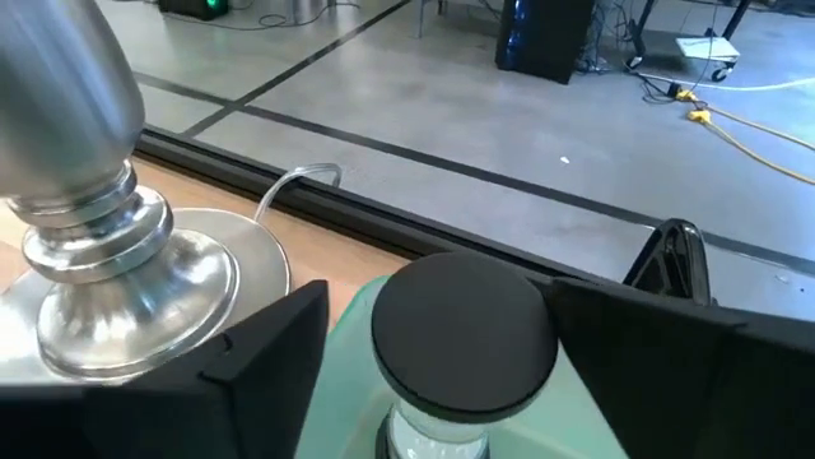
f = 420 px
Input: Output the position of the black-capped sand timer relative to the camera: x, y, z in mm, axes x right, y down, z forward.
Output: (14, 25, 101)
